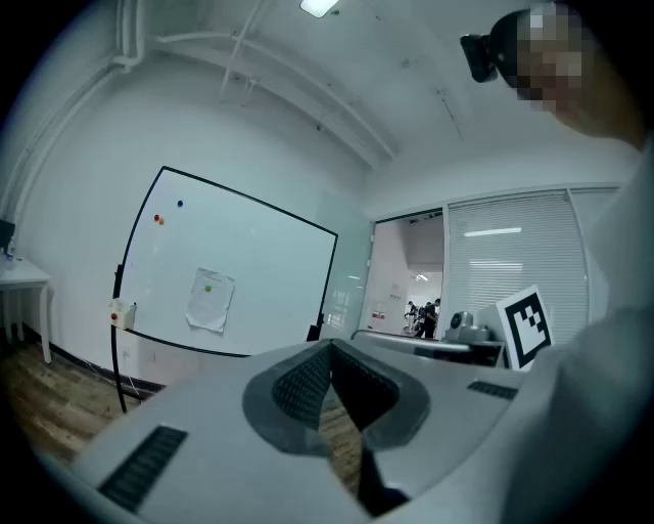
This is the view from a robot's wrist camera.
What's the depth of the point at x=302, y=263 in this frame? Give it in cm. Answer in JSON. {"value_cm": 91.7}
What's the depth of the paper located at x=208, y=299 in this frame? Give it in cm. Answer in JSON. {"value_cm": 63.6}
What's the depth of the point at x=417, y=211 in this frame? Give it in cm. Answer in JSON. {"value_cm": 148.2}
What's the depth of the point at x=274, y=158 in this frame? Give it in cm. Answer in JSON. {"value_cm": 139.6}
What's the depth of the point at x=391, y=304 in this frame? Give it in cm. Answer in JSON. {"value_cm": 194.7}
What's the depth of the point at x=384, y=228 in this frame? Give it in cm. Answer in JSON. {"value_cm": 203.7}
